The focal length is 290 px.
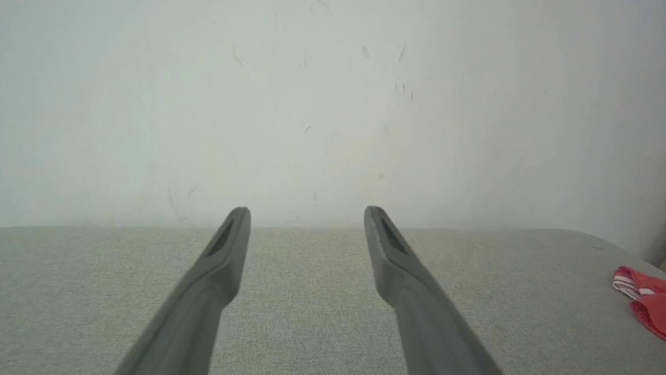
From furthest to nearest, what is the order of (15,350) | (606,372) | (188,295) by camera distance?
(606,372)
(15,350)
(188,295)

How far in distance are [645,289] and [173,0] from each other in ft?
2.400

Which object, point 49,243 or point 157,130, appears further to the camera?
point 157,130

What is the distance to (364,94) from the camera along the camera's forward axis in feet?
1.666

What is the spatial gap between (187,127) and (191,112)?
0.089 feet

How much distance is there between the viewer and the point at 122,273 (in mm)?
305

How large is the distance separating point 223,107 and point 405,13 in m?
0.333

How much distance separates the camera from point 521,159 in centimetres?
62.6

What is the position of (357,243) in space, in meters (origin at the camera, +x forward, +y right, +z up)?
(0.419, 0.034, -0.078)

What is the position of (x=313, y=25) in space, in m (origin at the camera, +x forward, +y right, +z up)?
(0.445, -0.031, 0.253)

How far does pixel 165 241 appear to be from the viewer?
0.374 meters

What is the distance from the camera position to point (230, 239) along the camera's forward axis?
8.4 centimetres

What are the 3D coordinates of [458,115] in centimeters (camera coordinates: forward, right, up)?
(55.8, 23.5, 13.5)

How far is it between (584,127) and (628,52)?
0.160 metres

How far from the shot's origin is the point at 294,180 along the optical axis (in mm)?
559

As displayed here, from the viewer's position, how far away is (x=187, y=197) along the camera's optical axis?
0.539 m

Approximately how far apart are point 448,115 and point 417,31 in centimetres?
16.1

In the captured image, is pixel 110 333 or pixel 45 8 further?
pixel 45 8

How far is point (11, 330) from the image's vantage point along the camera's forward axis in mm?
224

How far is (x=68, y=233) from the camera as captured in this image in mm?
372

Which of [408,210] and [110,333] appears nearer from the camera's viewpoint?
[110,333]

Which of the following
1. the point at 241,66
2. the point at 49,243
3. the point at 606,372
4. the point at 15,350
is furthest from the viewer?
the point at 241,66
